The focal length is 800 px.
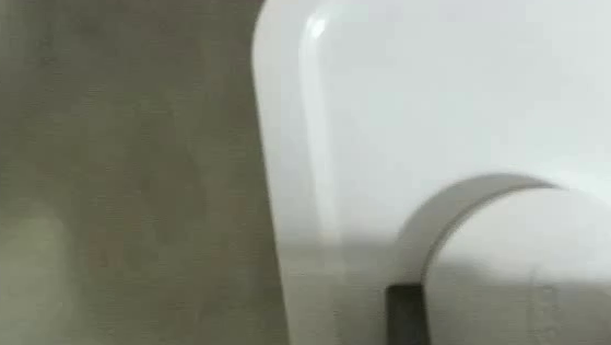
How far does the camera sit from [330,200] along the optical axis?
0.601 feet

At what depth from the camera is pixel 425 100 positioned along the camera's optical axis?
0.585 ft

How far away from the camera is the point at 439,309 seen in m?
0.169

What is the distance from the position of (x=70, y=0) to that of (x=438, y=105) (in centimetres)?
20.4

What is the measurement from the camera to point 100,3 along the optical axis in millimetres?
335

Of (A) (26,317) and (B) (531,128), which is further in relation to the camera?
(A) (26,317)

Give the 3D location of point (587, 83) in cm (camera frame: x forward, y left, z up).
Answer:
(17.3, -6.2, 2.0)

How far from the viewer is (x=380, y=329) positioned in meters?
0.182

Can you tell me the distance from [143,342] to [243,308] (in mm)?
44

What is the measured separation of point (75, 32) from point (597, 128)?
0.228 m

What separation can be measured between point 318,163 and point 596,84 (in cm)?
6.4

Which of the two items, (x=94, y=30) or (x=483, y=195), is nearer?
(x=483, y=195)

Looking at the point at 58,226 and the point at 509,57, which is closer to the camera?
the point at 509,57

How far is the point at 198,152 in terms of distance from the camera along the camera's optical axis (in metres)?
0.338

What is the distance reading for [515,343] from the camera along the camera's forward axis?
166 mm

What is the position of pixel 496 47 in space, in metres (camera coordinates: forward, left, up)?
(0.175, -0.042, 0.027)

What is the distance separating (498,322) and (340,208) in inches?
1.74

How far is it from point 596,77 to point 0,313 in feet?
0.884

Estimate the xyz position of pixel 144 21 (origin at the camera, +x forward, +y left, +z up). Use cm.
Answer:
(33.5, 6.2, 5.9)

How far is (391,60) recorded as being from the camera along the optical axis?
178 mm

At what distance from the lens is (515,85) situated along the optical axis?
0.175 m
